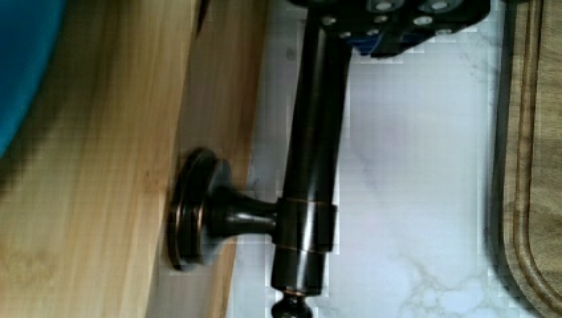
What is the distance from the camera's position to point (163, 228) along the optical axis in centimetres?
12.8

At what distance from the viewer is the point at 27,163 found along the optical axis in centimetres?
13.3

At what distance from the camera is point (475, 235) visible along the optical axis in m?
0.239

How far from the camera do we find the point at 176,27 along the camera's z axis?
13.2 centimetres

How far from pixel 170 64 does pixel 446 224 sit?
18.4 cm

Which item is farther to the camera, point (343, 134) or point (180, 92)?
point (343, 134)

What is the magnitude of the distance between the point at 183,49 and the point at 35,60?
0.136ft

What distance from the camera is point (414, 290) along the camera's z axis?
0.238 metres

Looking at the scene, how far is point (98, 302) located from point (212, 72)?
0.089 metres

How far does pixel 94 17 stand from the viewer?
13.7cm

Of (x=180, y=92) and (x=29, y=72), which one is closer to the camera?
(x=29, y=72)

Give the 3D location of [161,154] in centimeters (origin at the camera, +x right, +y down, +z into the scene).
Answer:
(-4.0, 0.0, 12.8)

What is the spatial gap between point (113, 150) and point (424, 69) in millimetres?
193

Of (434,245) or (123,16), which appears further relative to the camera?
(434,245)

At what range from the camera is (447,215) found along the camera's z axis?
24.1 cm

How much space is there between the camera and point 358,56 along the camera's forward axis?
0.846 ft

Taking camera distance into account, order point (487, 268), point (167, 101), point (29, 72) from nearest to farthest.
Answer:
point (29, 72) → point (167, 101) → point (487, 268)

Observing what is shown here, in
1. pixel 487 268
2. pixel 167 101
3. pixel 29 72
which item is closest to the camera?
pixel 29 72

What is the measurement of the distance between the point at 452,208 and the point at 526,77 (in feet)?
0.281

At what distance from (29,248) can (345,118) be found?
0.586 ft

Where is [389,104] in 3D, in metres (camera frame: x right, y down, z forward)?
(0.063, -0.031, 0.252)

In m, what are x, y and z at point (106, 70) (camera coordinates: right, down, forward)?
(-0.059, -0.027, 0.134)

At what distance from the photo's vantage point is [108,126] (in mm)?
132
